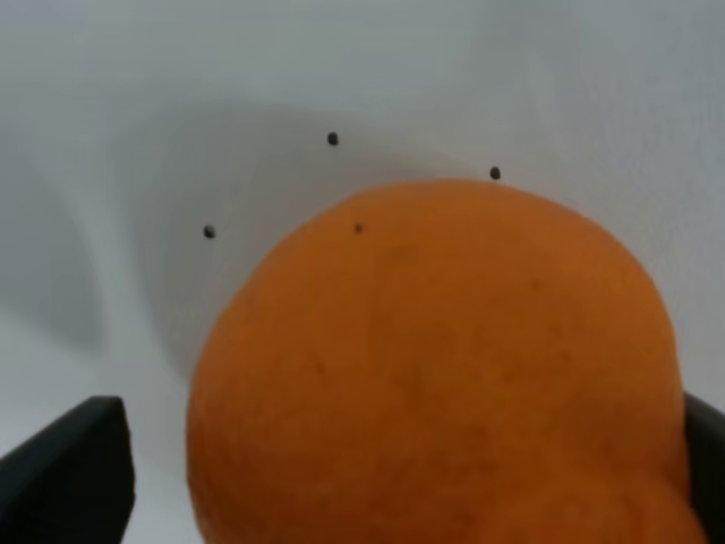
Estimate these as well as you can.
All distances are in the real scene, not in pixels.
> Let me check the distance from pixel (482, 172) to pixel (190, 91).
The segment joining pixel (482, 172) and pixel (190, 91) has a length of 5.8 cm.
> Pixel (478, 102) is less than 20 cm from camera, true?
Yes.
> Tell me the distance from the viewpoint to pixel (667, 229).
Pixel (667, 229) appears at a camera distance of 13.7 cm.
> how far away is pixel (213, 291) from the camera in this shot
The scene depth at pixel (213, 291) is 13.8 cm.
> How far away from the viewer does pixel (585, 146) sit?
From where the picture was taken, pixel (585, 146) is about 13.4 cm away.
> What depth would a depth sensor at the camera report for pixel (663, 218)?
Measured from the camera, pixel (663, 218) is 13.7 cm away.
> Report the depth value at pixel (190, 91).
Pixel (190, 91) lies at roughly 12.9 cm from the camera.
